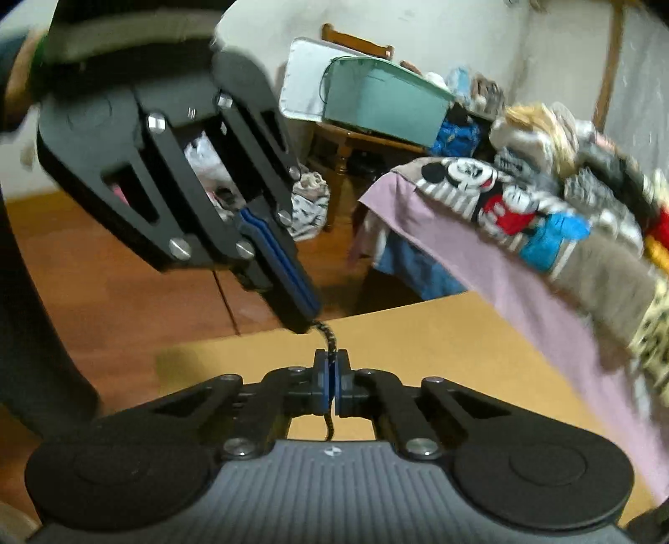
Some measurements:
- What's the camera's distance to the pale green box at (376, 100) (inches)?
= 40.3
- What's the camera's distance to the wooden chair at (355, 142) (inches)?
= 43.5
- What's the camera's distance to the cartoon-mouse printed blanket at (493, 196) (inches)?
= 20.8
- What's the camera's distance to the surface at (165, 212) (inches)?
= 3.5
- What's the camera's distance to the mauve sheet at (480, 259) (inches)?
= 21.7
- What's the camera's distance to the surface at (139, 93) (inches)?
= 3.2
